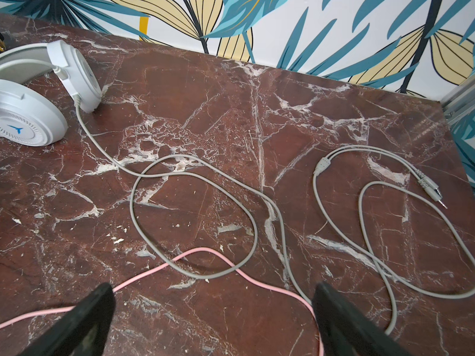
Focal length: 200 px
In this image, the white headphones near (22, 118) sits on the gripper's left.
Per the wrist feed, pointing the jaws at the white headphones near (22, 118) needs a move up.
Measured along the approach axis, the fingertips are short of the white headphones near (22, 118) by 8.1 in.
